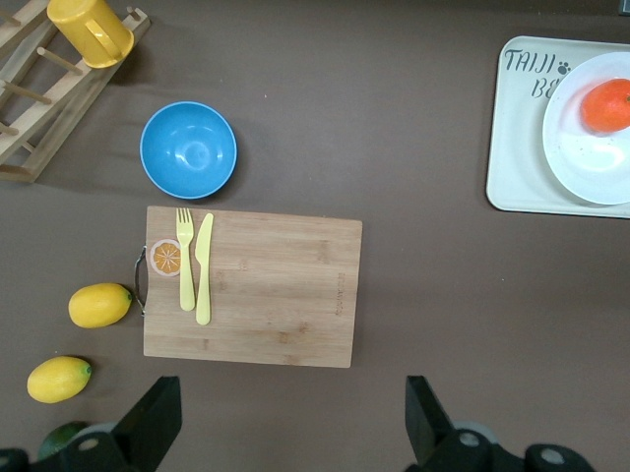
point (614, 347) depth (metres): 0.630
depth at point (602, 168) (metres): 0.603
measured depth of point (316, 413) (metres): 0.624
